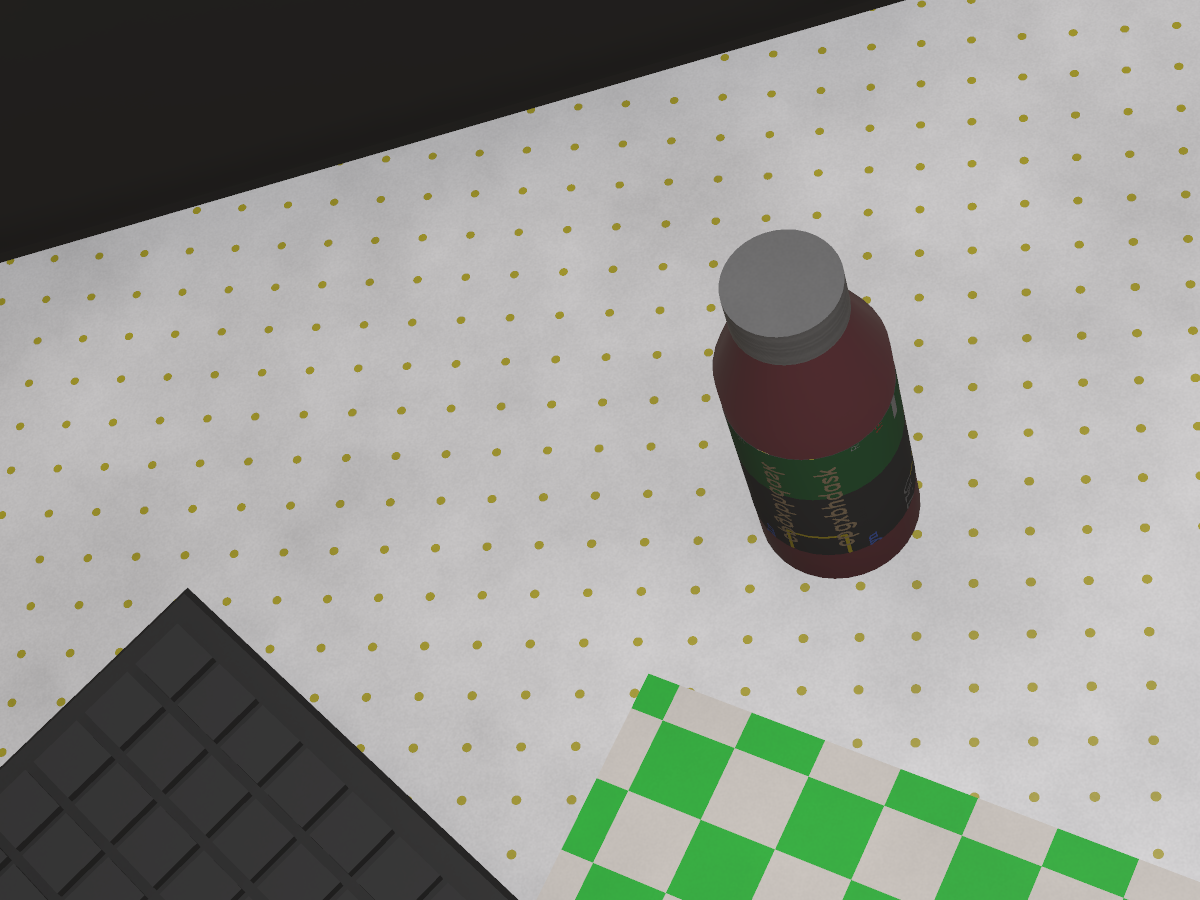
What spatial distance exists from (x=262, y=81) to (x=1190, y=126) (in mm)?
268

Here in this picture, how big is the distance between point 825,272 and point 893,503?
91mm

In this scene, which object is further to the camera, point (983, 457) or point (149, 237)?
point (149, 237)

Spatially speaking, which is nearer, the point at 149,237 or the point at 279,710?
the point at 279,710

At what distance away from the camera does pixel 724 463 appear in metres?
0.687

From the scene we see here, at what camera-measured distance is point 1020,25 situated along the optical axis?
0.738m

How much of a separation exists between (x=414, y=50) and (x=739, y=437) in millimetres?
160

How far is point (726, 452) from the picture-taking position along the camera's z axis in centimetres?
68.8

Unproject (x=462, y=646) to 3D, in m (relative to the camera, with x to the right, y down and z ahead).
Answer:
(-0.038, 0.055, 0.676)

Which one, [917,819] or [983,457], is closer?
[917,819]

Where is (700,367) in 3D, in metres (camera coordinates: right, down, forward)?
(0.029, -0.024, 0.703)

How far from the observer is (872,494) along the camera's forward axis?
2.057 feet

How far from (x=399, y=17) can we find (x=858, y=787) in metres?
0.240

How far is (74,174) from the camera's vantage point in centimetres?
71.5

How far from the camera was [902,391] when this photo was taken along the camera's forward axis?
27.00 inches

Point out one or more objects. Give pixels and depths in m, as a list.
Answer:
- bottle (814, 408): 0.587 m

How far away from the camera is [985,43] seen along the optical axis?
2.419 ft

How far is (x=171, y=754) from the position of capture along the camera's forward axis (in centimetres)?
65.9
